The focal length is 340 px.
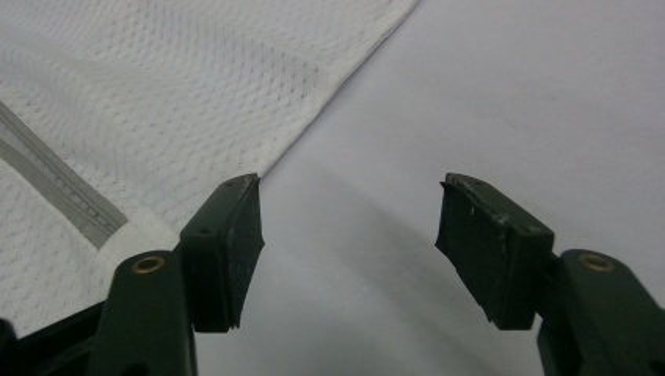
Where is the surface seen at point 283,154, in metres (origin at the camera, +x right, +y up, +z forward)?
(-0.021, 0.015, 0.149)

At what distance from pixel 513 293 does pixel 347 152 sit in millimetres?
94

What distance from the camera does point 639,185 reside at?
0.420 feet

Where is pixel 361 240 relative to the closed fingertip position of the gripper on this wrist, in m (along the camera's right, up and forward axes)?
(0.002, -0.014, 0.017)

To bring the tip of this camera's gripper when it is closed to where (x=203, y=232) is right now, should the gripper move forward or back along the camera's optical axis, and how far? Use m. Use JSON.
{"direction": "back", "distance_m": 0.042}

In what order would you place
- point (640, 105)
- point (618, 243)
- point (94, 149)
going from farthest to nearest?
1. point (94, 149)
2. point (640, 105)
3. point (618, 243)

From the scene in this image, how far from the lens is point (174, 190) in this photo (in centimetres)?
14.6

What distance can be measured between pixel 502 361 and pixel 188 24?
218mm

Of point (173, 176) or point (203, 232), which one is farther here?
point (173, 176)

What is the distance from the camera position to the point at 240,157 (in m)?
0.15

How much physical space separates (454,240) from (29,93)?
0.748 ft

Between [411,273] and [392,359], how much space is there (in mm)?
29

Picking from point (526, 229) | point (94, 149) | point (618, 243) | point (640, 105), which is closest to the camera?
point (526, 229)

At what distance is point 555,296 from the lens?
0.198 ft

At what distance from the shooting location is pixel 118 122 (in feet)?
0.55

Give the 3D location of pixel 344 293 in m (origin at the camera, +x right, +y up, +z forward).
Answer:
(0.004, -0.038, 0.123)

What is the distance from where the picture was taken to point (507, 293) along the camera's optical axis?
6.6cm

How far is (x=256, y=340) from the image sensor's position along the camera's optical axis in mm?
120

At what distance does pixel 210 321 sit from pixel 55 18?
0.808 feet

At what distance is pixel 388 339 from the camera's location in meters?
0.12

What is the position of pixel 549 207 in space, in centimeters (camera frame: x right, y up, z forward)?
(8.3, -0.8, 12.8)

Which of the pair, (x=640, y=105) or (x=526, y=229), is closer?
(x=526, y=229)

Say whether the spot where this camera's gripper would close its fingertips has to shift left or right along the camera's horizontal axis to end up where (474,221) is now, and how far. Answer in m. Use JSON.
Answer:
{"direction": "right", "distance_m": 0.023}

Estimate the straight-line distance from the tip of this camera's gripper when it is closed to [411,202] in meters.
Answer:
0.03

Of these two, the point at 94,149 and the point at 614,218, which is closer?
the point at 614,218

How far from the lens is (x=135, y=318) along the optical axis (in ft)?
0.17

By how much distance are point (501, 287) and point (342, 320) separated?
0.07 meters
